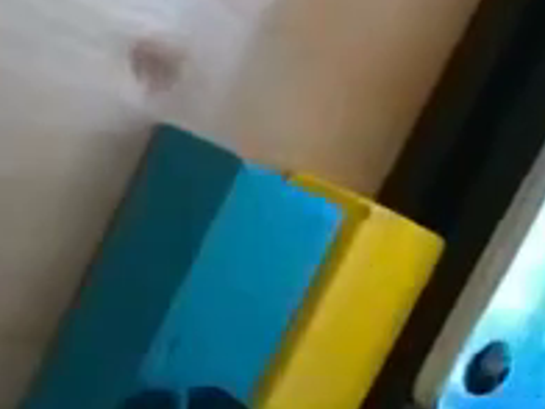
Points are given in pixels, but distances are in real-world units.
Question: distance point (176, 338) and point (137, 299)
Answer: 7 mm.

Question: Estimate how far from the lens point (204, 349) is.
Answer: 117 mm.

Question: What's the depth of point (190, 251) in this frame?
Answer: 111 mm.

Question: Between point (104, 70) and point (385, 301), what's closest to the camera?
Answer: Point (104, 70).

